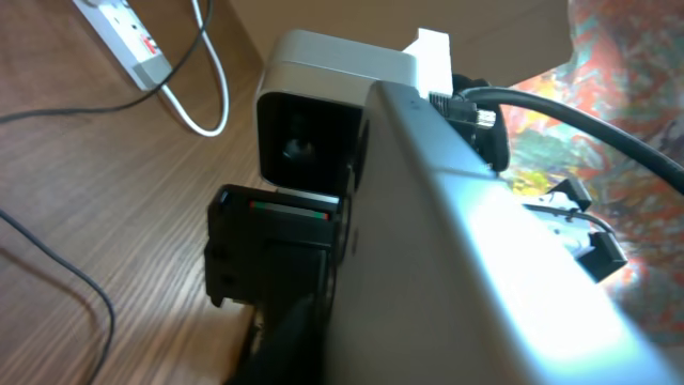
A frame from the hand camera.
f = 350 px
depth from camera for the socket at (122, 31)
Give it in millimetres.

about 410 mm

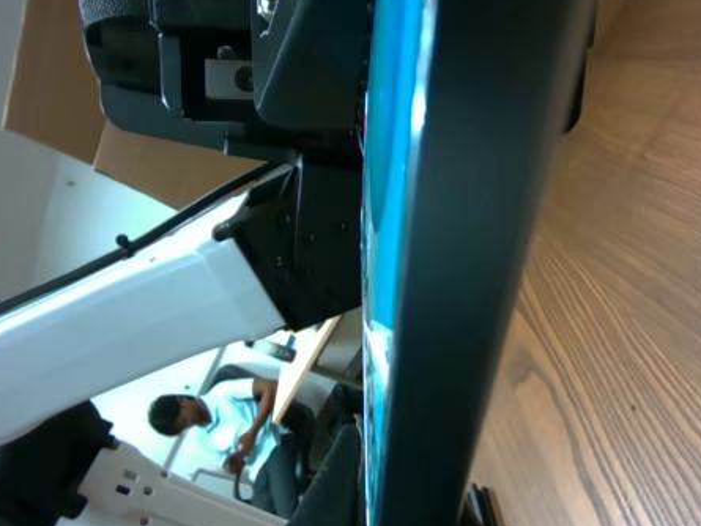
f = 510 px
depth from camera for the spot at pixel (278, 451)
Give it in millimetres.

about 2524 mm

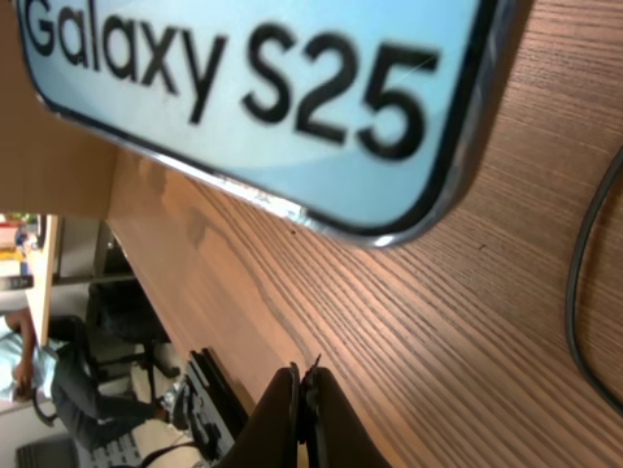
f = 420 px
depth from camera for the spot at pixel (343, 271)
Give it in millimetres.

about 296 mm

